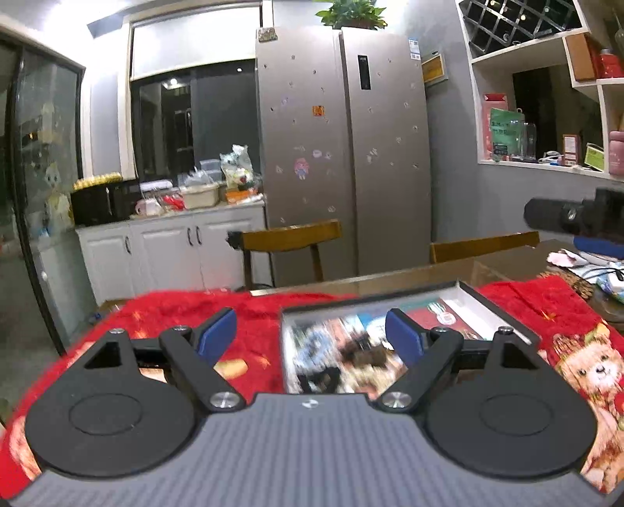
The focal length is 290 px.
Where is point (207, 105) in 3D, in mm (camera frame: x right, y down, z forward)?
(-798, -1064, 1945)

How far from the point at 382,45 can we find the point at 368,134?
0.54m

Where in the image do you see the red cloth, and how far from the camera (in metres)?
(249, 312), 0.493 metres

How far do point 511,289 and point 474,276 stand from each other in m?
0.14

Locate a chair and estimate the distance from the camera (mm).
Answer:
(289, 240), 1171 mm

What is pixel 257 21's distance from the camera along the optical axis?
1775 mm

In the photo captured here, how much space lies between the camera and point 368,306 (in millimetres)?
460

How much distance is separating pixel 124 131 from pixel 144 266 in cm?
106.9

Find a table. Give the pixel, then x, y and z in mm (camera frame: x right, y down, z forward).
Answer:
(428, 273), at (276, 65, 651)

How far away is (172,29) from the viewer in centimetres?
165.7

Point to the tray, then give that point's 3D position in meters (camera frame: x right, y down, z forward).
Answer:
(501,315), at (0.283, 0.105, 0.360)

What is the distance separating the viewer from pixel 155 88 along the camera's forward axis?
1844 millimetres

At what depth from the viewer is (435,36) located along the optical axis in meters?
1.27

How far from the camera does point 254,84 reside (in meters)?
1.95

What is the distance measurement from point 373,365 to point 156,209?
1.83 metres

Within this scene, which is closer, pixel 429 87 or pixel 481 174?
pixel 481 174

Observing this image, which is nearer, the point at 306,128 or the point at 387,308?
the point at 387,308

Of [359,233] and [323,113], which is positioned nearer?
[323,113]

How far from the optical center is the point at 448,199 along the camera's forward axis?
1502 millimetres

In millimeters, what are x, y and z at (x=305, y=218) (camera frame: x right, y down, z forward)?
(-31, -135, 1464)

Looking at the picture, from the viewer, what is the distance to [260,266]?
1.84 meters
